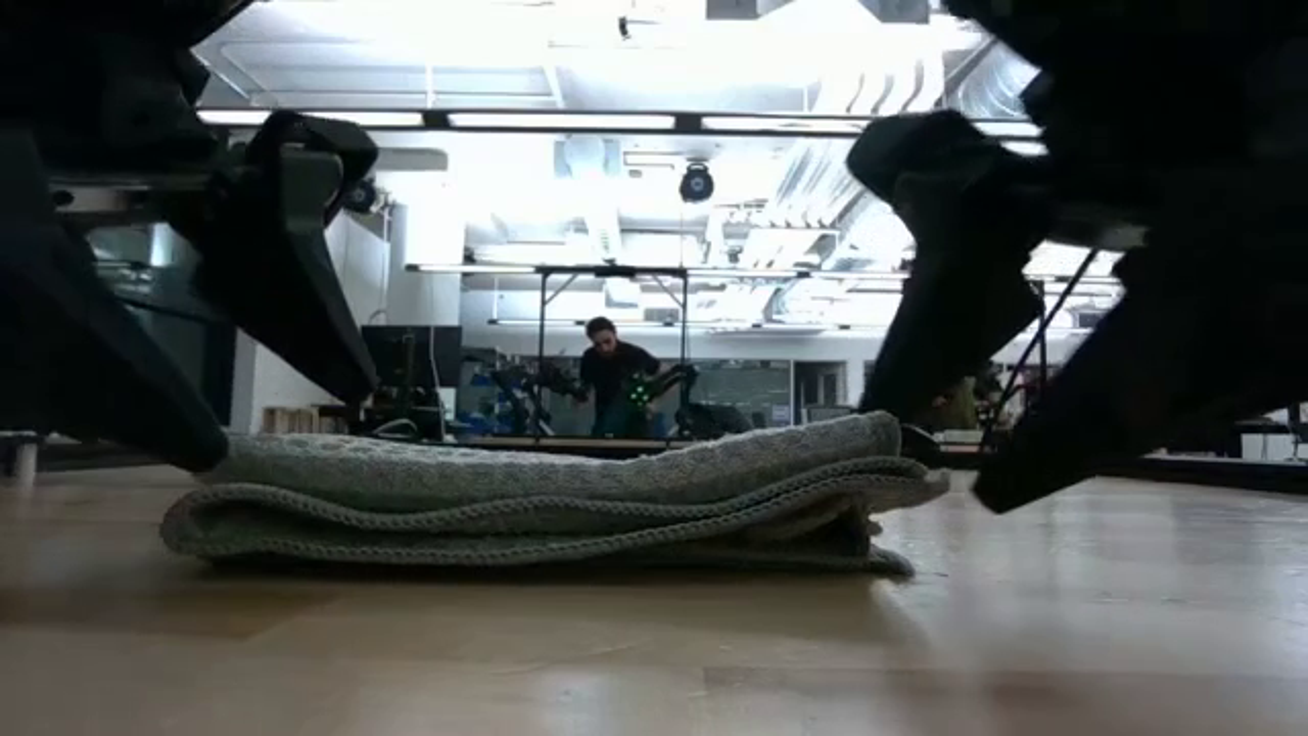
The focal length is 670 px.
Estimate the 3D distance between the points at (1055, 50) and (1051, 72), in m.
0.011
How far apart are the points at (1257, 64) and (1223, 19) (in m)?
0.012
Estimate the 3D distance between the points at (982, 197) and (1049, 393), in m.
0.073
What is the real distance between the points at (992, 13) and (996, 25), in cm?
0.6
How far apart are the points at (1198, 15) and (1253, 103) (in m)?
0.023
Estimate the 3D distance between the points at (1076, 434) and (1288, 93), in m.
0.083
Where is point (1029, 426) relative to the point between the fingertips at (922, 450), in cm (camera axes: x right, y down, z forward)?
1.3, -0.9, -2.6
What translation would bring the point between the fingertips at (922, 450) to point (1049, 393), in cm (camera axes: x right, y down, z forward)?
1.8, -1.6, -2.7
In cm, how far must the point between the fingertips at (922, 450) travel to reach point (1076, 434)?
3.7
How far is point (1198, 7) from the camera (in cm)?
13.1
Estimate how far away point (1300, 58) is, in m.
0.137
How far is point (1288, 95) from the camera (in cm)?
14.0
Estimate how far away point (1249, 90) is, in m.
0.137
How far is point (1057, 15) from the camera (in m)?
0.152
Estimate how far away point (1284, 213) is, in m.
0.117
